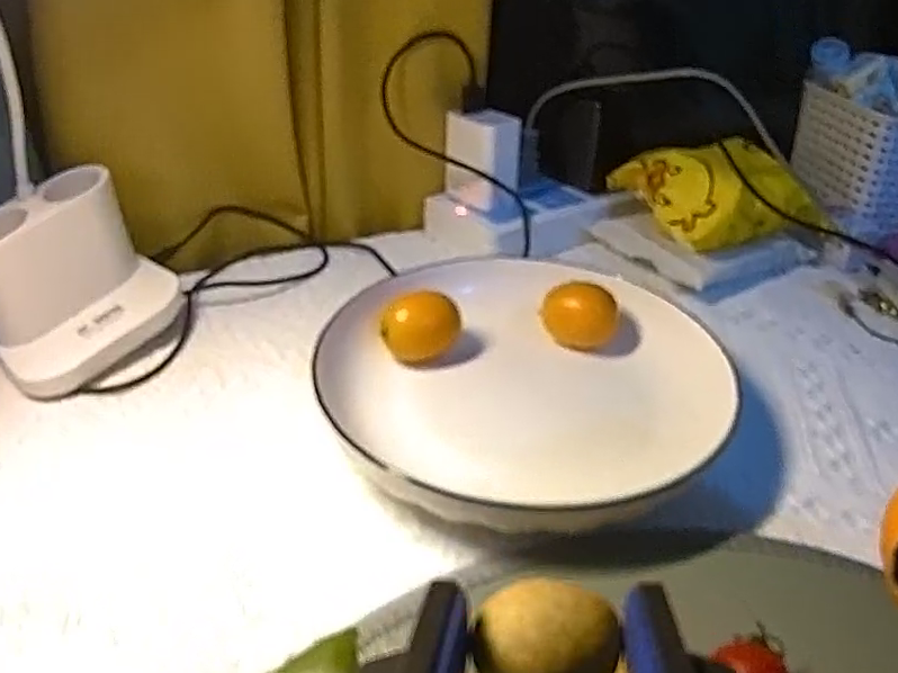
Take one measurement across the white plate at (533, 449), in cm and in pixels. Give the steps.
True size ≈ 17.0 cm
Edges: (315, 395), (741, 395)
Apparent size = 741 − 315 = 426 px
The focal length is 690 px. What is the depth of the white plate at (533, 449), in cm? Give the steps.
Depth = focal length × true size ÷ apparent size = 690 × 17.0 ÷ 426 = 27.5 cm
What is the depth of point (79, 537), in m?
0.21
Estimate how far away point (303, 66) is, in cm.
33.5
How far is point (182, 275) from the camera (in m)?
0.37
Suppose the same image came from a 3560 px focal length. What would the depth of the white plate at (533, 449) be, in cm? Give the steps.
Depth = focal length × true size ÷ apparent size = 3560 × 17.0 ÷ 426 = 142.1 cm
